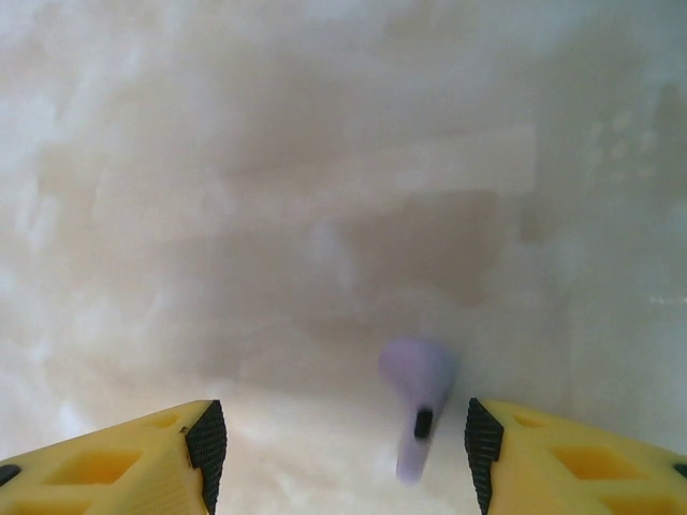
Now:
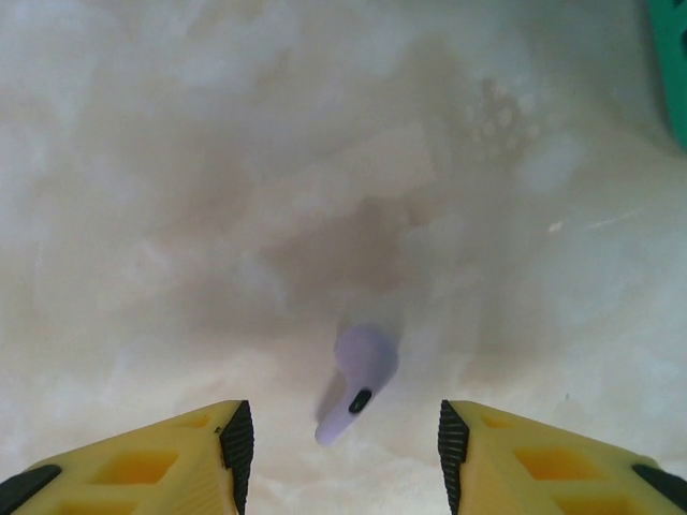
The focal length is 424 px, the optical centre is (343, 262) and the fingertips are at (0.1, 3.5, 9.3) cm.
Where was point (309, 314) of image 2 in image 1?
[375, 310]
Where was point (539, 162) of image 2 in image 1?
out of view
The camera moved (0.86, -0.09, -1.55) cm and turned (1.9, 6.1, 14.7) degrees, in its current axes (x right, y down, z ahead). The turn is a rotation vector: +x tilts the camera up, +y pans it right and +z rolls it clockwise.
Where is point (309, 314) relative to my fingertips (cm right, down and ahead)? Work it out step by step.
In image 1: (375, 310)
Lens distortion: small
Without the rotation = (375, 310) rotated by (-1.9, -6.1, -14.7) degrees = (343, 320)
Parallax in x = 343 - 309 = 34 px
Pixels from centre = 343 - 343 = 0 px
Depth = (focal length * move right - pixels from centre * move ahead) / parallax = (424 * 0.86 - 0 * (-1.55)) / 34 = (364.64 - 0) / 34 = 364.64 / 34 = 10.7 cm
Right of the camera = (x - centre x) * depth / focal length = (309 - 343) * 10.7 / 424 = -0.9 cm
Down from the camera = (y - centre y) * depth / focal length = (314 - 262) * 10.7 / 424 = 1.3 cm
Offset = (right, down, depth) - fingertips = (-0.9, 1.3, 10.7) - (0.1, 3.5, 9.3) = (-1.0, -2.2, 1.4) cm
Between the fingers? no
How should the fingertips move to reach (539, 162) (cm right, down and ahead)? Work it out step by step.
In image 1: out of view, so can't triangulate
Estimated depth ≈ 10.7 cm
Right of the camera = (x - centre x) * depth / focal length = (539 - 343) * 10.7 / 424 = 4.9 cm
Down from the camera = (y - centre y) * depth / focal length = (162 - 262) * 10.7 / 424 = -2.5 cm
Offset = (right, down, depth) - fingertips = (4.9, -2.5, 10.7) - (0.1, 3.5, 9.3) = (4.8, -6.0, 1.4) cm
Between the fingers? no
